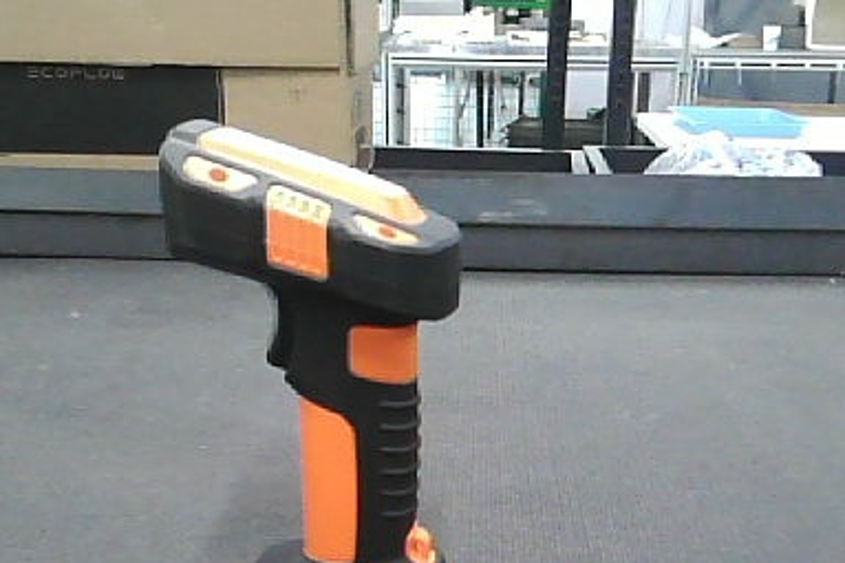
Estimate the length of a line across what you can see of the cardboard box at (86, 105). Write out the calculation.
True span: about 8.3 cm
Edge pixels: (85, 164), (87, 67)
Span in pixels = sqrt((87 - 85)^2 + (164 - 67)^2) = 97 px
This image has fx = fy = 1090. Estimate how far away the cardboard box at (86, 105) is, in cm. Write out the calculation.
Depth = focal length * true span / span in pixels = 1090 * 8.3 / 97 = 93.3 cm
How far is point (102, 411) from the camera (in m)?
0.641
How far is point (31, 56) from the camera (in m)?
0.942
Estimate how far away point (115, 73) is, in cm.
95.8
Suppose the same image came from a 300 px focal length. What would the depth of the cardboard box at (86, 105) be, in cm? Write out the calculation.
Depth = focal length * true span / span in pixels = 300 * 8.3 / 97 = 25.7 cm
